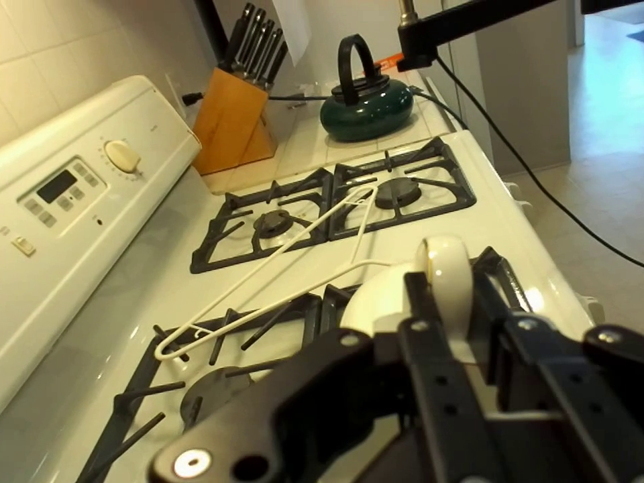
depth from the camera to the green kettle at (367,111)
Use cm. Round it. Around 118 centimeters.
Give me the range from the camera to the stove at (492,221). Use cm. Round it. 69 centimeters or so.
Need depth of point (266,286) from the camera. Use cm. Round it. 73 centimeters.
